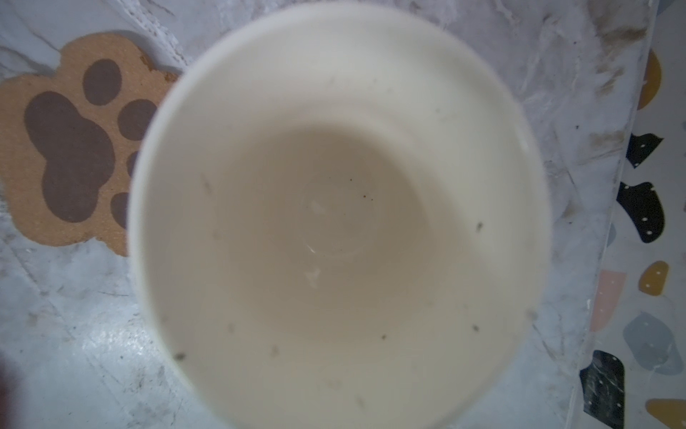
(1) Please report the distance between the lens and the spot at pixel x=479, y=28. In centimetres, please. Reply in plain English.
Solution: The spot at pixel x=479, y=28 is at a depth of 15.4cm.
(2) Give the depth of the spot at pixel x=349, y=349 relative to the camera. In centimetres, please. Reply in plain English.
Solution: The estimated depth of the spot at pixel x=349, y=349 from the camera is 7.1cm.
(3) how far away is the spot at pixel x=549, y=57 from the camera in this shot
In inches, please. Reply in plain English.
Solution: The spot at pixel x=549, y=57 is at a depth of 6.2in.
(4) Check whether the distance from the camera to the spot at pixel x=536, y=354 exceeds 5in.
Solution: yes
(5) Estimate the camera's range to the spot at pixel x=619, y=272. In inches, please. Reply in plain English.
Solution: The spot at pixel x=619, y=272 sits 8.4in from the camera.
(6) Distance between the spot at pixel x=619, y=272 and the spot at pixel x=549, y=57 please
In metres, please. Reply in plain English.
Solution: The distance of the spot at pixel x=619, y=272 from the spot at pixel x=549, y=57 is about 0.191m.
